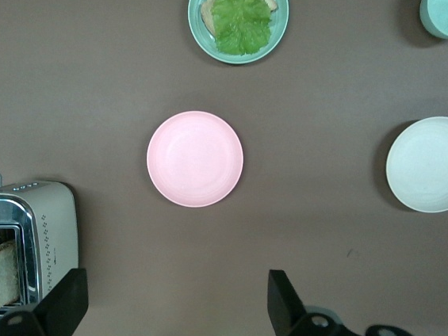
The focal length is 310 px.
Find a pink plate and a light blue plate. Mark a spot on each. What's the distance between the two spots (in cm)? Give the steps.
Pink plate: pixel (195, 154), depth: about 65.5 cm
Light blue plate: pixel (195, 17), depth: about 61.1 cm
Difference in the image plane: about 27.2 cm
Depth difference = 65.5 - 61.1 = 4.4 cm
Distance = sqrt(difference in the image plane^2 + depth difference^2) = sqrt(27.2^2 + 4.4^2) = 27.6 cm
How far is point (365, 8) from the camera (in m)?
0.614
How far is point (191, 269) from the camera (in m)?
0.690
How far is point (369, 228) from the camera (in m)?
0.668
